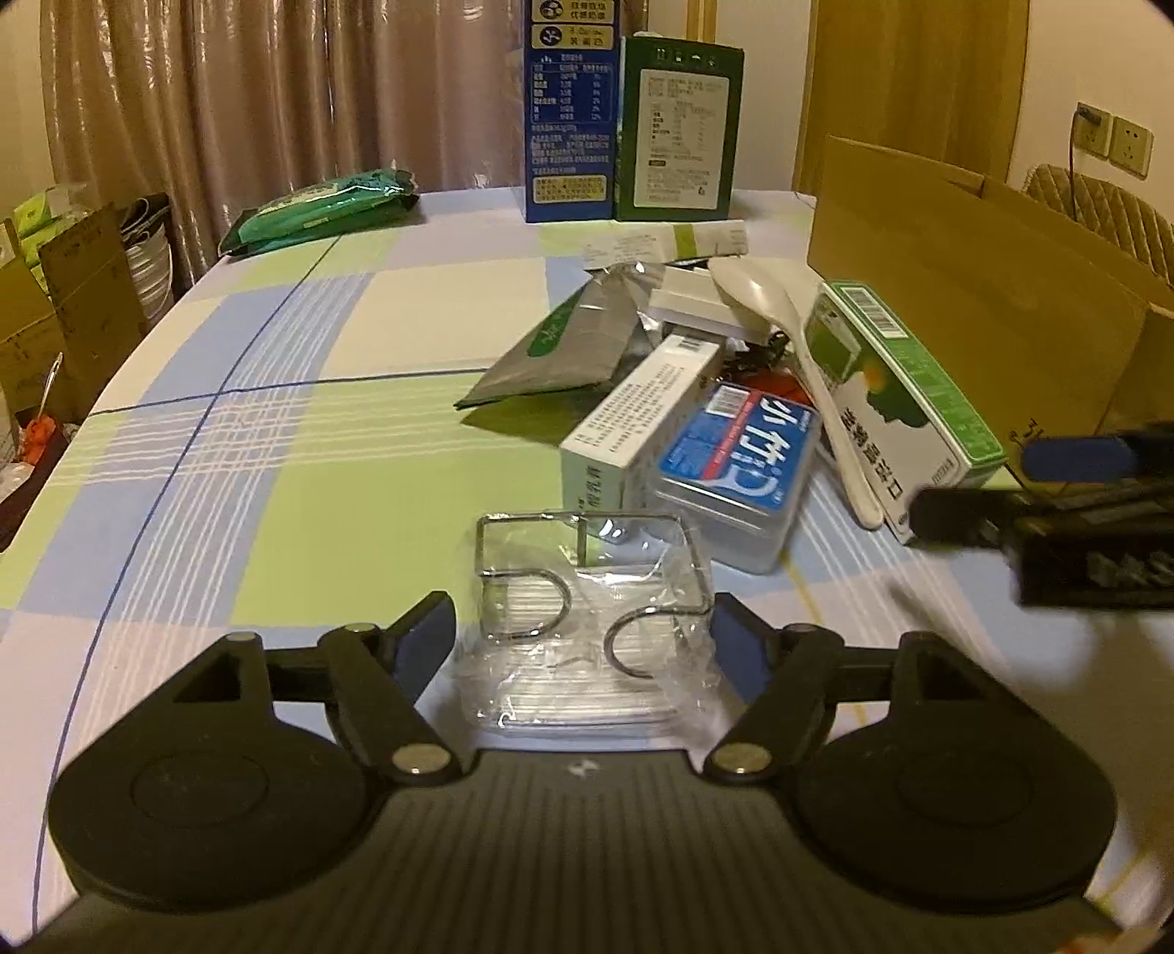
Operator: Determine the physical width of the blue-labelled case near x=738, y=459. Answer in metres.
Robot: 0.054 metres
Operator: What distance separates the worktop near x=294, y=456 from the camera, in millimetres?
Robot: 247 millimetres
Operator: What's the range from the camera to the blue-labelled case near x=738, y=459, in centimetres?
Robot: 20.0 centimetres
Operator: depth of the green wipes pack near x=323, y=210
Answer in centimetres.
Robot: 48.3 centimetres
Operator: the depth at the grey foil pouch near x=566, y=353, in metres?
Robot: 0.252 metres
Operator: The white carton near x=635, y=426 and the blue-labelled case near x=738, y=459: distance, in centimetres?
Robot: 4.1 centimetres
